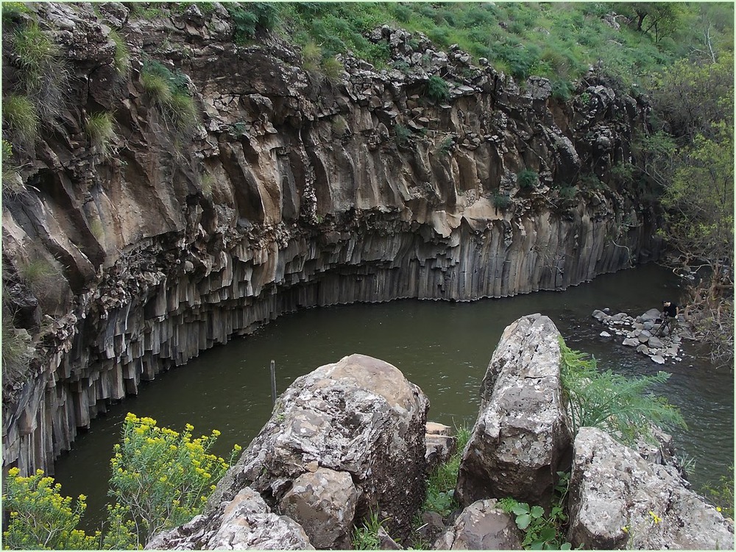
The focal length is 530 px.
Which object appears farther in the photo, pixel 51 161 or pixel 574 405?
pixel 51 161

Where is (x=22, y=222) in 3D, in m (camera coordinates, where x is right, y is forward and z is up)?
(-6.19, 9.49, 0.96)

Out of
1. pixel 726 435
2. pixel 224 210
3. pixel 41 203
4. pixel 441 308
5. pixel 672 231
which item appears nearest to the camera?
pixel 41 203

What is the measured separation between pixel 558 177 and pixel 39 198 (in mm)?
21922

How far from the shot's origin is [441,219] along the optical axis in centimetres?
2312

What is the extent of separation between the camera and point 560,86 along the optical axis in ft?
81.9

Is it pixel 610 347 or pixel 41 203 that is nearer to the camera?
pixel 41 203

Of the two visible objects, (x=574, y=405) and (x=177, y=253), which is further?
(x=177, y=253)

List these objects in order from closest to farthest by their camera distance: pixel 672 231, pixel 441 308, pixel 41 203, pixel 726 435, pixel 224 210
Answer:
pixel 41 203, pixel 726 435, pixel 224 210, pixel 672 231, pixel 441 308

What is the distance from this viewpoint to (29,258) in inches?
365

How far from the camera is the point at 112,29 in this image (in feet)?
42.5

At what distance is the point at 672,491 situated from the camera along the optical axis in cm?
460

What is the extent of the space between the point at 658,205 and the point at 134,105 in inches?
1046

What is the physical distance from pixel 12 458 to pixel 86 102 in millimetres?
7336

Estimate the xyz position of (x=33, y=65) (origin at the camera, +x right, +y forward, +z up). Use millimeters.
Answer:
(-6227, 9859, 3912)

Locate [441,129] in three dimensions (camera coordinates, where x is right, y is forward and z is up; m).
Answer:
(3.16, 22.84, 6.33)

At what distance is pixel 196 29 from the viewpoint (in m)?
15.5

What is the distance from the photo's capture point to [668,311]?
787 inches

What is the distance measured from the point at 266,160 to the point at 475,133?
10.3 m

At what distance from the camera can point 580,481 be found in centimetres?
482

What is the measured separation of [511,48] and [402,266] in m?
11.6

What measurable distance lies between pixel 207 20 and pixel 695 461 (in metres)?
17.1

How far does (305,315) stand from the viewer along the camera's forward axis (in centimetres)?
2150
